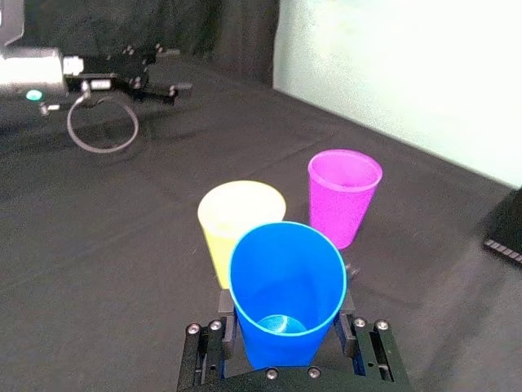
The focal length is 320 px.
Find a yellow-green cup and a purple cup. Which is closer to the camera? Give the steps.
Yellow-green cup: pixel (238, 206), depth: about 26.2 cm
Purple cup: pixel (345, 175), depth: about 31.9 cm
Depths: 26.2 < 31.9
Closer: yellow-green cup
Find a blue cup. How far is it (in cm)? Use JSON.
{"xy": [289, 283], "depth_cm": 19.0}
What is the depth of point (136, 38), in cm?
78.4
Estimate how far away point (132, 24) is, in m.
0.76
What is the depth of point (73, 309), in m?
0.26
